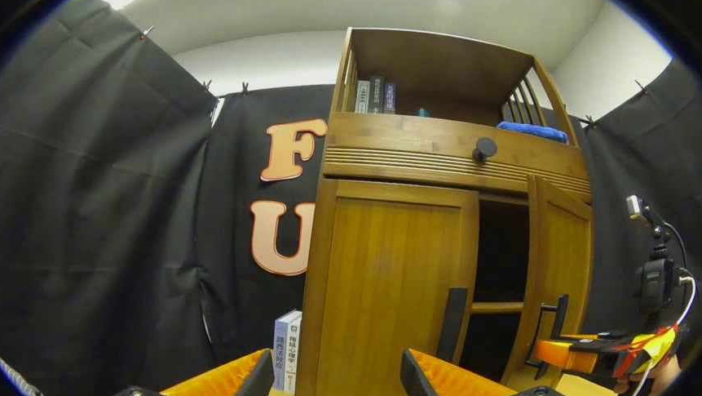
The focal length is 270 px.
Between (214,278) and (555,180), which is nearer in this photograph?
(555,180)

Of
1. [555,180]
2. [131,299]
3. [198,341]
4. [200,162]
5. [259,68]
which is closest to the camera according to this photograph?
[555,180]

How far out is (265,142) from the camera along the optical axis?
1047 mm

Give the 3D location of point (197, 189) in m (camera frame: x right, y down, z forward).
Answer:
(-0.620, -0.056, 0.932)

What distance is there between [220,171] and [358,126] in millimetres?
772

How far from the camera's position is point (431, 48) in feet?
2.154

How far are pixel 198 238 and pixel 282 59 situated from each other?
5.368 ft

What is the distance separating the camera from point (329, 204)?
16.38 inches

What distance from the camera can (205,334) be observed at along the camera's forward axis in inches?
30.29

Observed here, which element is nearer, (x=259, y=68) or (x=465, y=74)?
(x=465, y=74)

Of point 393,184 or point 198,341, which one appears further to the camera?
point 198,341

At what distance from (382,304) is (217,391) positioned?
328mm

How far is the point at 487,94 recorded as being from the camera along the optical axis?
2.614 feet

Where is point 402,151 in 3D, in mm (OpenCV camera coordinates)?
(89, -92, 439)

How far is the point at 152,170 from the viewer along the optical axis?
0.724 m

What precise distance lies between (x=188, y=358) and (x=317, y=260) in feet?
2.695

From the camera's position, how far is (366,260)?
0.390 metres

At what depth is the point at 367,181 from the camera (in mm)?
435

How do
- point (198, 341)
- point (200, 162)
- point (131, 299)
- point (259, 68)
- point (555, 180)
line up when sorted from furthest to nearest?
point (259, 68) > point (200, 162) > point (198, 341) > point (131, 299) > point (555, 180)

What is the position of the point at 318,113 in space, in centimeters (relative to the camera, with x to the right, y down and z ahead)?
(-13.4, -40.8, 105.4)

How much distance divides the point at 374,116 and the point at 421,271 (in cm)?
32.5

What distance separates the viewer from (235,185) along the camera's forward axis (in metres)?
1.013

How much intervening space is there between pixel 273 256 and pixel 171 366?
2.101ft
